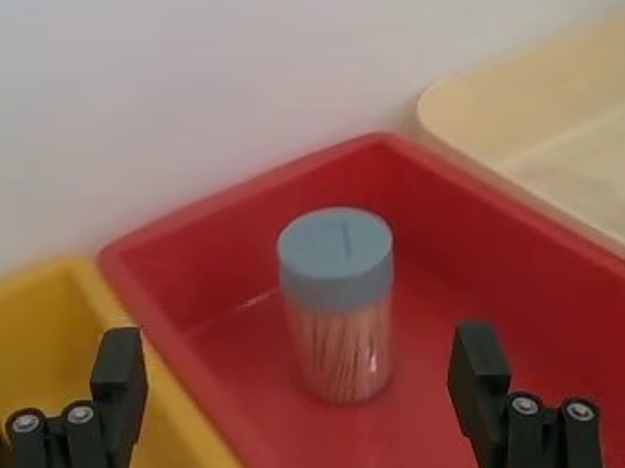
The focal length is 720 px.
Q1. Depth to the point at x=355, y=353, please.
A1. 33.5 cm or so.

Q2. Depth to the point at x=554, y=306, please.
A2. 34.8 cm or so.

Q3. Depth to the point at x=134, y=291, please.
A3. 33.0 cm or so.

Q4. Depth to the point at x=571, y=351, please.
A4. 34.7 cm or so.

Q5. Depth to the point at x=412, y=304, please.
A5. 41.2 cm or so.

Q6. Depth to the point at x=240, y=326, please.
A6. 40.3 cm or so.

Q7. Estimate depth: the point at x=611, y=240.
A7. The depth is 32.5 cm.

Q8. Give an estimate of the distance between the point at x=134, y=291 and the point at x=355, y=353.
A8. About 10.7 cm, straight-line.

